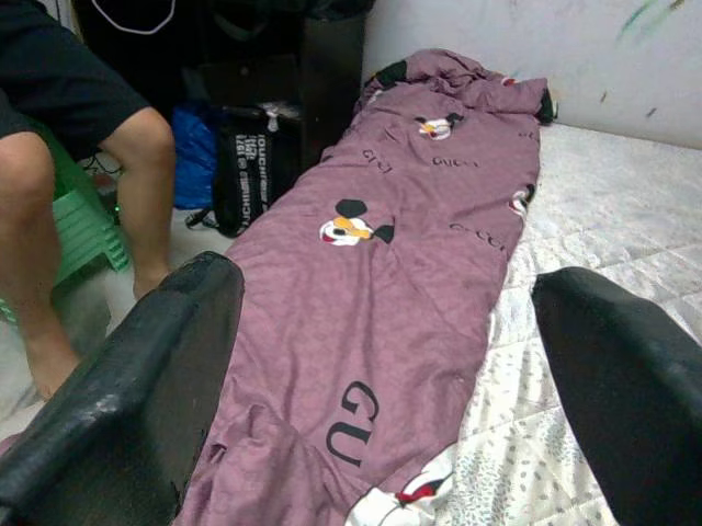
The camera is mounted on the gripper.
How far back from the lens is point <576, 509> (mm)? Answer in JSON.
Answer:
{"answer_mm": 428}
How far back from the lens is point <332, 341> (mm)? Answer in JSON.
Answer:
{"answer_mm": 546}
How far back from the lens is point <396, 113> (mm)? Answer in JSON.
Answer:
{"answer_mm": 1090}
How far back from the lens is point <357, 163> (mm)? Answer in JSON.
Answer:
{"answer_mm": 913}
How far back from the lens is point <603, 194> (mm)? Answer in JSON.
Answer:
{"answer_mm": 914}
